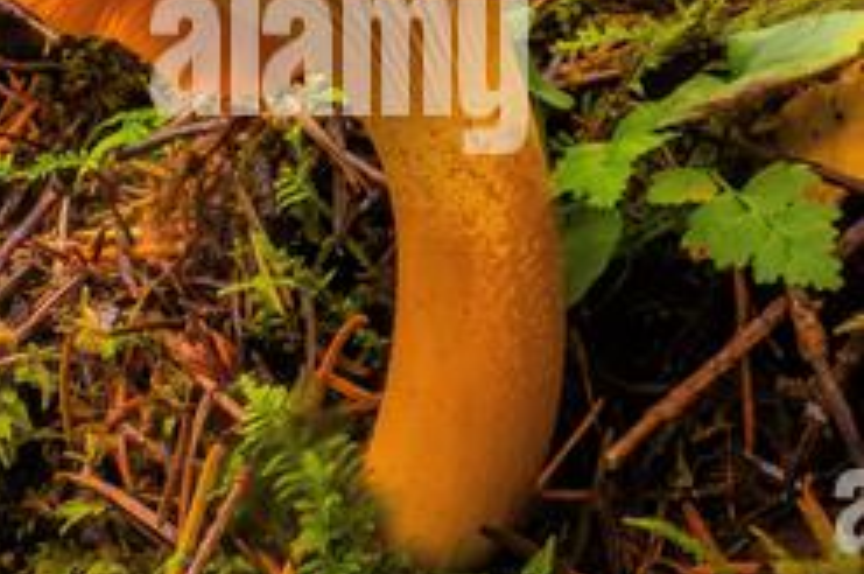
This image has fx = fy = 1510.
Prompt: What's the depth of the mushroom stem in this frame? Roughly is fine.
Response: roughly 0.15 meters

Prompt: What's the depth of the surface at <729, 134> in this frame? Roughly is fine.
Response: roughly 0.16 meters

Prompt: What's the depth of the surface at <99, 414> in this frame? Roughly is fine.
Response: roughly 0.17 meters

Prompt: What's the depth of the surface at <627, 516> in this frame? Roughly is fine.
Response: roughly 0.15 meters

